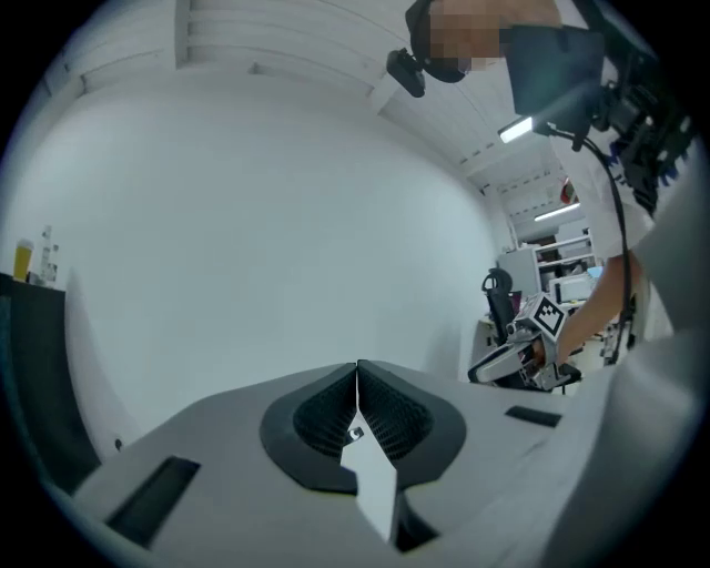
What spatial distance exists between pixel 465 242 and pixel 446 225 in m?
0.377

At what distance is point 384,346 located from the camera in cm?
85.8

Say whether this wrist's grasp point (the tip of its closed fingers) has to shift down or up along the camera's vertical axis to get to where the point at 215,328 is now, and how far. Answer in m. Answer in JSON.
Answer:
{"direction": "down", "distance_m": 0.124}

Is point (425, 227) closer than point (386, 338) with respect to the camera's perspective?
No

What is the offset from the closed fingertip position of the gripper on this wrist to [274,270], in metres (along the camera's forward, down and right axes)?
(0.533, -0.098, -0.347)

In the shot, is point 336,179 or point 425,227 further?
point 425,227

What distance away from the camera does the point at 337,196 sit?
0.849m

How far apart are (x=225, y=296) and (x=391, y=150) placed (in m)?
1.538

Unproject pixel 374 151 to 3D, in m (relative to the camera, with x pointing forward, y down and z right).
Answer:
(1.073, -0.977, 0.127)

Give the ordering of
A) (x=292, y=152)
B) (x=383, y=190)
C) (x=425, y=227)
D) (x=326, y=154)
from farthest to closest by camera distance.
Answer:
(x=425, y=227) → (x=383, y=190) → (x=326, y=154) → (x=292, y=152)

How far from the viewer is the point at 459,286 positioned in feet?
4.471

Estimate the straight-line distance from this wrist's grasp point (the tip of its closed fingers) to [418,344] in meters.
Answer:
1.028

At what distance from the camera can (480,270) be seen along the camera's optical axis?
1.705 m

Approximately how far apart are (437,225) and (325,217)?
3.293ft

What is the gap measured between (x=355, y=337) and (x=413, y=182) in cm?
128.2

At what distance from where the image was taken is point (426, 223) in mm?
1231

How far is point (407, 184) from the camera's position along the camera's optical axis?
47.15 inches

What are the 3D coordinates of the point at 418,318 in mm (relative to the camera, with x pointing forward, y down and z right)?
(1026, 244, 393)

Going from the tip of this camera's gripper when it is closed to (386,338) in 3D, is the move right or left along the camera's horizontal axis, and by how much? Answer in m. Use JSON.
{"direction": "right", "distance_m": 0.150}

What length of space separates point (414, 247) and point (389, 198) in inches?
14.94

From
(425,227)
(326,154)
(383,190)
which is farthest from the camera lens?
(425,227)

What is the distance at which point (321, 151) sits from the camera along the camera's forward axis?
2.754ft

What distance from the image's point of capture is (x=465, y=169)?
77.33 inches

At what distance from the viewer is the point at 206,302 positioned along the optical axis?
49.5 cm

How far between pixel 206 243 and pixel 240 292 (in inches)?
9.50

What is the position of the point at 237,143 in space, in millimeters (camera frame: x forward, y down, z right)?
(600, -704, -611)

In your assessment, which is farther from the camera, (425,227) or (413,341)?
(425,227)
